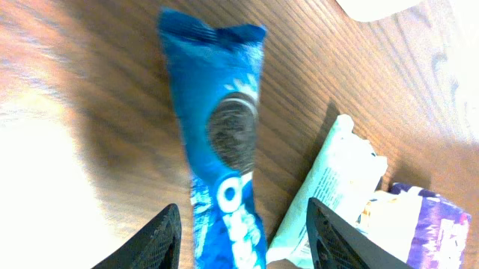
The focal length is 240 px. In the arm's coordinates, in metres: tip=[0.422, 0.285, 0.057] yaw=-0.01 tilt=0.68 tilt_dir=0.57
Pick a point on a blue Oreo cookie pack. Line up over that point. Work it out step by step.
Blue Oreo cookie pack: at (224, 142)
Going straight down, the gripper lands at: (179, 183)
Offset right in the image ≈ 0.008 m
Offset up in the image ≈ 0.028 m
Image right, in the arm's axes = (cos(yaw), sin(yaw)) = (cos(-0.01), sin(-0.01)) = (1.000, -0.010)
Image up, in the arm's axes = (-sin(yaw), cos(yaw)) = (0.010, 1.000)
Move = offset right × image right + offset up × image up = 0.008 × (1.000, -0.010) + 0.028 × (0.010, 1.000) = (0.008, 0.028) m
Goal = tip + move = (0.422, 0.285) + (0.008, 0.028) = (0.430, 0.313) m
Length of the move = √(0.008² + 0.028²) = 0.029 m
Lined up before moving (within 0.02 m)? 0.029 ≥ 0.02, so no
